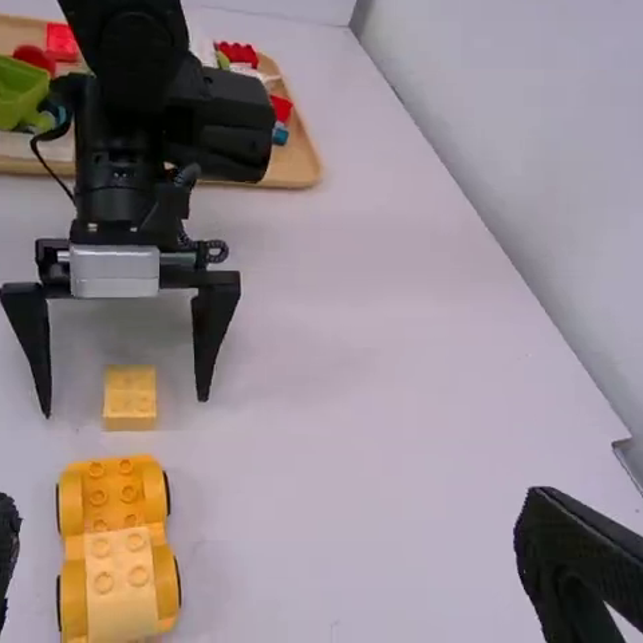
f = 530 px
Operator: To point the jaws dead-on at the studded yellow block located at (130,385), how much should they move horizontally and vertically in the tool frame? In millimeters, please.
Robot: left: 90 mm / down: 108 mm
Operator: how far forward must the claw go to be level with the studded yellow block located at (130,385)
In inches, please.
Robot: roughly 8.6 in
